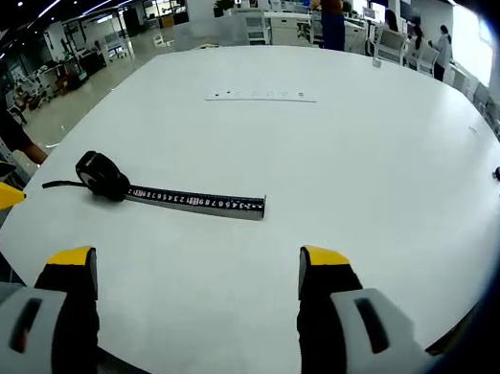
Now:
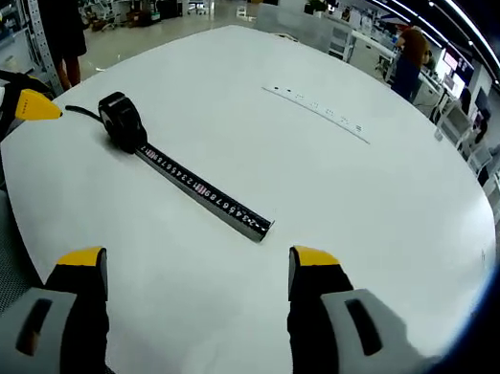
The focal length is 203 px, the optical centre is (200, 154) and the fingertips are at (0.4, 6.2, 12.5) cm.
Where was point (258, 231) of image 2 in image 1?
[257, 210]
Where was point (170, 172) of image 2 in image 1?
[162, 200]
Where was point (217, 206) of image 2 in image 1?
[214, 207]
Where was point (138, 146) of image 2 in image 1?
[125, 192]
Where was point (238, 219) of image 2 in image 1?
[236, 209]
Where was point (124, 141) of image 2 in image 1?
[110, 192]
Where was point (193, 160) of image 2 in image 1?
[176, 182]
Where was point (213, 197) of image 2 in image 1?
[207, 202]
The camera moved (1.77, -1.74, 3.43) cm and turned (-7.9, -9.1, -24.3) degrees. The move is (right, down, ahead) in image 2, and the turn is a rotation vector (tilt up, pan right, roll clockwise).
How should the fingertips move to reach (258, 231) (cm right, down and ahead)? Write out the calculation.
In image 1: (257, 210)
Lens distortion: too large to triangulate
Depth ≈ 22.1 cm
Right of the camera ≈ 6.9 cm
Down from the camera ≈ 9.1 cm
Offset = (right, down, depth) - fingertips = (6.9, 9.1, 22.1) - (0.4, 6.2, 12.5) = (6.5, 2.9, 9.6) cm
Between the fingers? no
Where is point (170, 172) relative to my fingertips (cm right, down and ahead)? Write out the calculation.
In image 1: (162, 200)
Lens distortion: too large to triangulate
Depth ≈ 28.7 cm
Right of the camera = (x - centre x) · depth / focal length = (170 - 200) · 28.7 / 203 = -4.2 cm
Down from the camera = (y - centre y) · depth / focal length = (172 - 154) · 28.7 / 203 = 2.5 cm
Offset = (right, down, depth) - fingertips = (-4.2, 2.5, 28.7) - (0.4, 6.2, 12.5) = (-4.6, -3.7, 16.2) cm
Between the fingers? no
